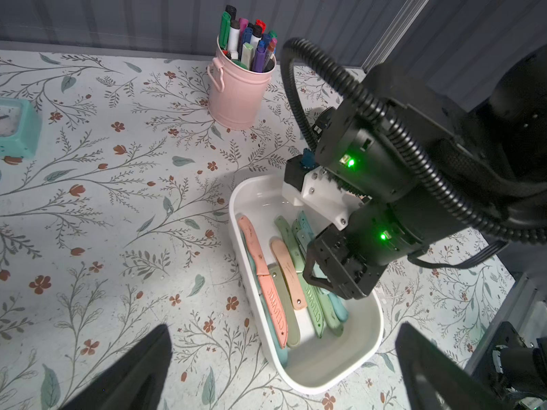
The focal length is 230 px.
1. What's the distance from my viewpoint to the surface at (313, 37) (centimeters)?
60.0 cm
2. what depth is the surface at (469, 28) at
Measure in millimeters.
550 mm
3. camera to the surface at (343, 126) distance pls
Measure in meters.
0.135 m
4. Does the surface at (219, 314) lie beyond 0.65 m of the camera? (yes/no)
no
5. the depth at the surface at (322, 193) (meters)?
0.222 m
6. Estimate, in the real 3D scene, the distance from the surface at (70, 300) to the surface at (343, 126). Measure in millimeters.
308 mm
